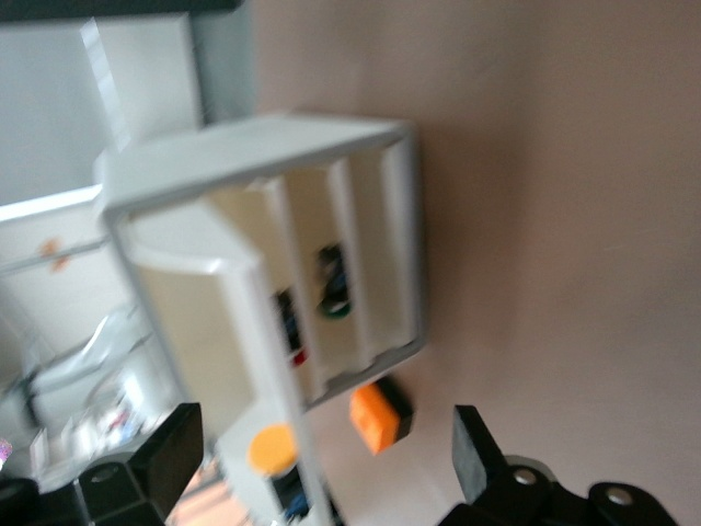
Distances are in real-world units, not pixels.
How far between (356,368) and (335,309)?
84mm

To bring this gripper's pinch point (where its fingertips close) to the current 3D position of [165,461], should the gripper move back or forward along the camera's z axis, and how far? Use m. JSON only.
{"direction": "back", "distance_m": 0.041}

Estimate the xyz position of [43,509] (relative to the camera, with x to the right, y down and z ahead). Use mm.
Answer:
(-74, 57, 101)

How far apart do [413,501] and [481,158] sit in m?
0.628

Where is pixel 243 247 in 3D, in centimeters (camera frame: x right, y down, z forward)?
(-7.2, -1.3, 27.8)

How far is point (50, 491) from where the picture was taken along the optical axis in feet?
0.356

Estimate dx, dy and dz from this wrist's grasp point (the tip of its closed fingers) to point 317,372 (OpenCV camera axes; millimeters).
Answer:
(-30, 52, 300)

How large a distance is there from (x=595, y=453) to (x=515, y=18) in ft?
1.140

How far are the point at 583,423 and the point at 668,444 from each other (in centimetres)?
6.7

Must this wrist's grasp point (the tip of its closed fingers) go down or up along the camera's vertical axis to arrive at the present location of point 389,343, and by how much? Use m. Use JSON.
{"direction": "down", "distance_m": 0.033}

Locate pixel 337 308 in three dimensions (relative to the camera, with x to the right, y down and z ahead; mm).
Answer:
(-18, 45, 473)

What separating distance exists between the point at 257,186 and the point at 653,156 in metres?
0.284

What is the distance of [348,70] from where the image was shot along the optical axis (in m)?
0.498

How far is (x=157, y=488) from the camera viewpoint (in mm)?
118

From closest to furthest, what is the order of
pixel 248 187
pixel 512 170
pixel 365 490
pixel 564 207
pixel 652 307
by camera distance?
pixel 652 307 → pixel 564 207 → pixel 512 170 → pixel 248 187 → pixel 365 490

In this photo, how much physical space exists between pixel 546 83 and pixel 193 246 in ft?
0.868

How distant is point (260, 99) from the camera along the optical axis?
2.554 feet

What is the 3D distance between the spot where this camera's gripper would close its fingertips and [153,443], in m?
0.064

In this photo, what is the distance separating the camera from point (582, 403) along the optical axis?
1.146ft

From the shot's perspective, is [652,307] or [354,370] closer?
[652,307]

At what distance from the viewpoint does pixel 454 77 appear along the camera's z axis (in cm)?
36.2

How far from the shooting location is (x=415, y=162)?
439 mm

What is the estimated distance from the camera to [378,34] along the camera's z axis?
43.0 cm

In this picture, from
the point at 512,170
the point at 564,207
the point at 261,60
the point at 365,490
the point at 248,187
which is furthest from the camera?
the point at 365,490

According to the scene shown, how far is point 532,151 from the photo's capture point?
0.317 m

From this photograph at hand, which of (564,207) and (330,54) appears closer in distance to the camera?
(564,207)

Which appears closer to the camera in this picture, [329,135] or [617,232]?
[617,232]
